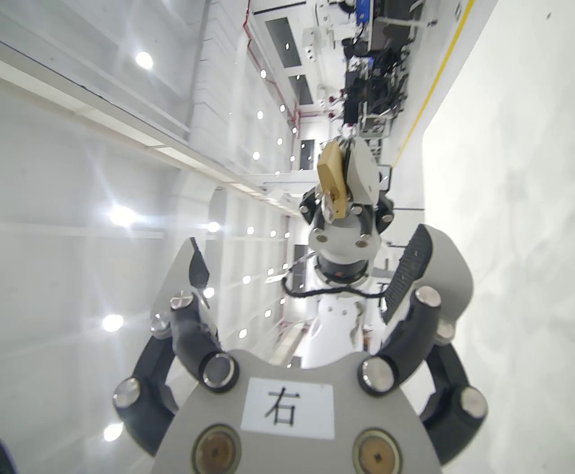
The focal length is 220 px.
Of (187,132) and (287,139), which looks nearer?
(187,132)

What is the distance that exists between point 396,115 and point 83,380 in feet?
23.140

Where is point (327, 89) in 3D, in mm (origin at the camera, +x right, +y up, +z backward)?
(1073, 4145, -6481)

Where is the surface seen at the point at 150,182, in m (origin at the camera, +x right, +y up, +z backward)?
(-2.275, 0.679, -3.324)

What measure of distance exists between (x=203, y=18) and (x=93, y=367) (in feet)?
20.981

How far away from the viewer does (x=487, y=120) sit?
281mm

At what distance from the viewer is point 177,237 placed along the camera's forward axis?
3756 millimetres

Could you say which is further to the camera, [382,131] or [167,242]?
[382,131]

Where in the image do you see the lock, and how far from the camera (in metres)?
[332, 177], 0.145 metres

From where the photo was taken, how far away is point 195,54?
4.011m

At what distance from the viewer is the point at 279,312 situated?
6.943m

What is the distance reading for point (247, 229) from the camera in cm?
557.0

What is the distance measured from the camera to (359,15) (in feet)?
7.635

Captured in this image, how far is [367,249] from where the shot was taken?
0.209 meters

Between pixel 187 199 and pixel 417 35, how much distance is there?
4587mm

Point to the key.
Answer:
[327,208]

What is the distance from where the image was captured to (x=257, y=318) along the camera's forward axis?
6085 mm

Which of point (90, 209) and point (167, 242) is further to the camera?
point (167, 242)

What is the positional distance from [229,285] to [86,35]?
4828 millimetres
